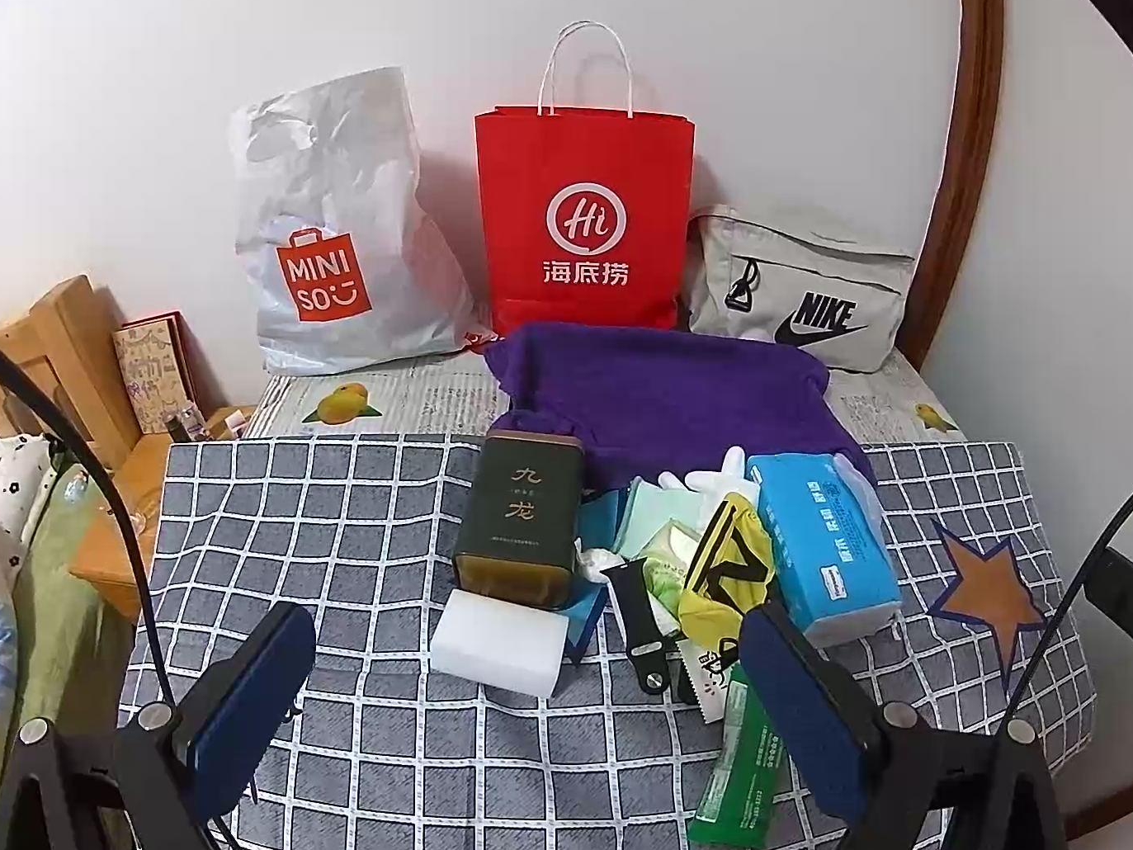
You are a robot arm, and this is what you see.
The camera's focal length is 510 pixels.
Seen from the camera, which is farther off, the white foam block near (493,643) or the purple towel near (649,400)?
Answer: The purple towel.
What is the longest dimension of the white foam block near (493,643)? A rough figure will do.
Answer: 8 cm.
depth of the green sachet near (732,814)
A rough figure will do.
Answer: 24 cm.
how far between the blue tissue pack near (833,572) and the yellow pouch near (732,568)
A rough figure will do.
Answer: 8 cm.
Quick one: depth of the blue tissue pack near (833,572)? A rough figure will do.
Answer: 31 cm.
